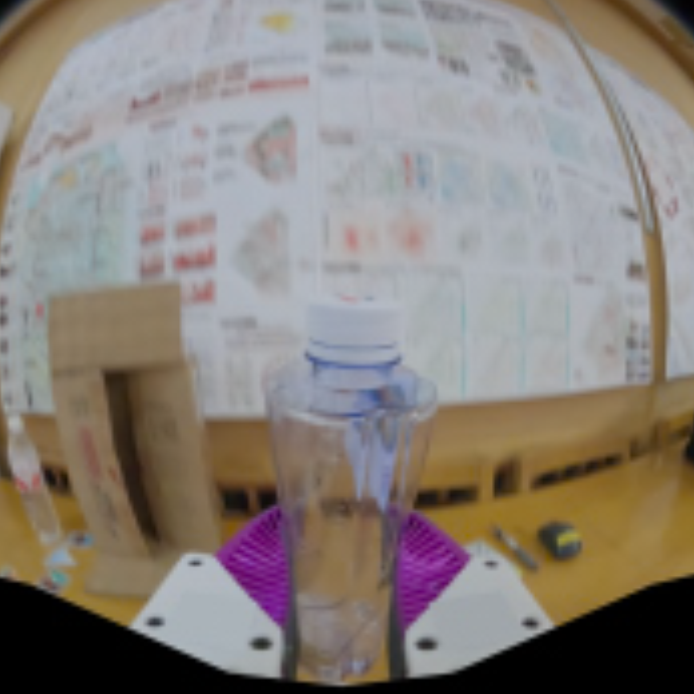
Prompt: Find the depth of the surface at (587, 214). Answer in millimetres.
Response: 600 millimetres.

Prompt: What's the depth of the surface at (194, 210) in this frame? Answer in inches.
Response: 21.8 inches.

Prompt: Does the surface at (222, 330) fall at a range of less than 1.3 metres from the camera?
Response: Yes.

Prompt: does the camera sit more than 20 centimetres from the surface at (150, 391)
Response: Yes.

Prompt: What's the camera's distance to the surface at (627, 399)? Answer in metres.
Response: 0.661 metres.

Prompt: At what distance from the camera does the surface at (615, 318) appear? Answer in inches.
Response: 24.6 inches.

